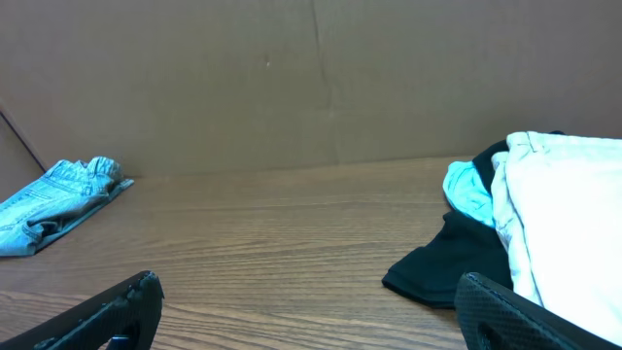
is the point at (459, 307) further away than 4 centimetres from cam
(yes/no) yes
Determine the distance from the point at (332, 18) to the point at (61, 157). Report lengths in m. 0.794 metres
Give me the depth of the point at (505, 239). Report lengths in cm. 32.3 centimetres
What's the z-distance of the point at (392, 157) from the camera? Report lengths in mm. 618 millimetres
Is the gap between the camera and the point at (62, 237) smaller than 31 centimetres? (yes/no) no
